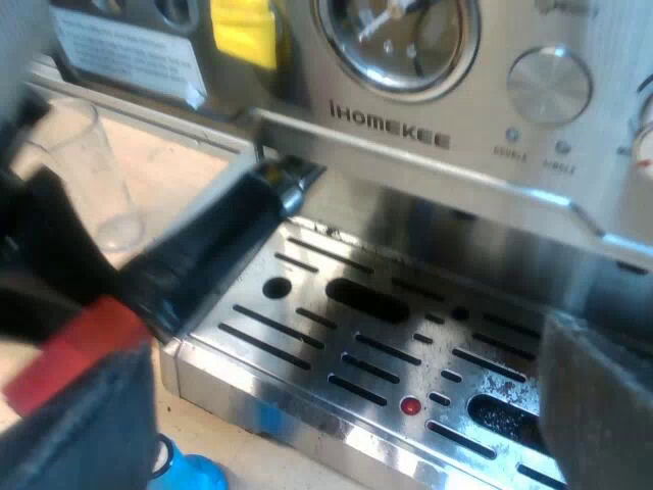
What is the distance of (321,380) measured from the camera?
35.2cm

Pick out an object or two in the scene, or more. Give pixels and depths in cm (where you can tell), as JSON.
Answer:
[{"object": "clear measuring glass", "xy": [92, 174]}, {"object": "knob", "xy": [549, 87], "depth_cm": 15.3}, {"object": "blue tamper", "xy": [189, 472], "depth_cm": 33.8}, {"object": "handle", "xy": [214, 245], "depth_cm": 23.3}, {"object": "drip tray", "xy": [357, 347], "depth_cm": 36.4}, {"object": "pressure gauge", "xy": [393, 36], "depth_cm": 16.5}]

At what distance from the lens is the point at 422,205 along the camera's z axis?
36.8 cm

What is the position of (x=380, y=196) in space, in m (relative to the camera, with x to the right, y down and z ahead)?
(0.027, -0.037, 0.382)

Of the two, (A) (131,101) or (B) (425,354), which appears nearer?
(A) (131,101)

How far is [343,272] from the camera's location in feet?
1.322

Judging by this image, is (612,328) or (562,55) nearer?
(562,55)

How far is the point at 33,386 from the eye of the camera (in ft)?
0.637

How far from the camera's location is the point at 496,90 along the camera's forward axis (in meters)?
0.161

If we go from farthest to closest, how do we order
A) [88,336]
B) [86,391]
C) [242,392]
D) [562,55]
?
[242,392] → [88,336] → [562,55] → [86,391]

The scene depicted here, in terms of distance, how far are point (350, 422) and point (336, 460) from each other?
3.0 centimetres

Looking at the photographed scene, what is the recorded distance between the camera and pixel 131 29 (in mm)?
214

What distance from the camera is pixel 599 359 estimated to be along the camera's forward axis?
0.291ft

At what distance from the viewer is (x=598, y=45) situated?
140 millimetres

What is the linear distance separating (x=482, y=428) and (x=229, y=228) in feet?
0.577

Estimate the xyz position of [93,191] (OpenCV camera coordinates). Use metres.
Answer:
(-0.179, -0.048, 0.464)

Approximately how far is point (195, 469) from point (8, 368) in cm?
18.2

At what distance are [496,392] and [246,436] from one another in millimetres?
157
